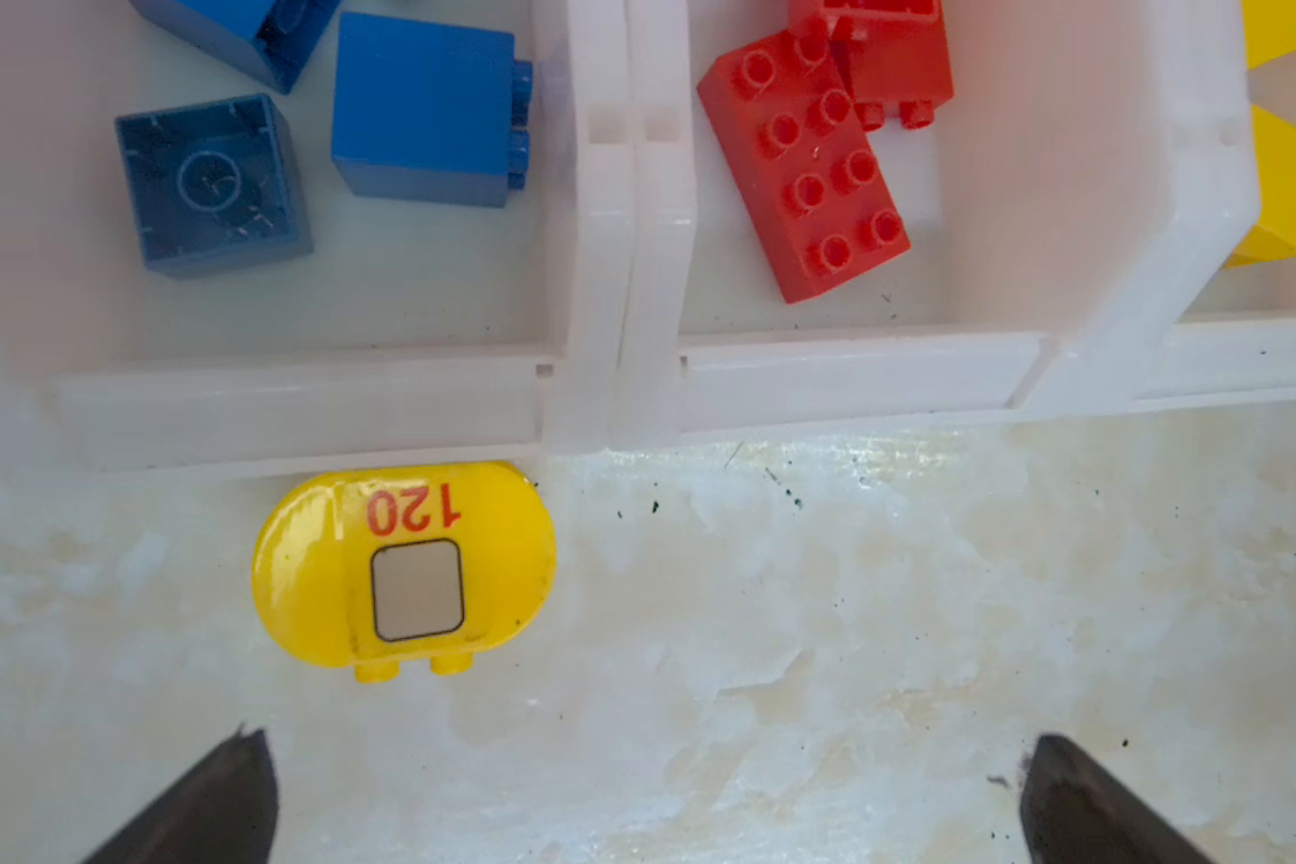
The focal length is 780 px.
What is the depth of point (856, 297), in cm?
22.5
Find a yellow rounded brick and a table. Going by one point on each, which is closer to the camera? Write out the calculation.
Yellow rounded brick: at (404, 571), depth ≈ 16.7 cm
Table: at (814, 611), depth ≈ 21.8 cm
Depths: 16.7 < 21.8
Answer: yellow rounded brick
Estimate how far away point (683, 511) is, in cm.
21.3
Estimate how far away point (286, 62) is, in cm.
19.5
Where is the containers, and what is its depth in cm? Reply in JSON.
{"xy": [297, 400], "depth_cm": 15.6}
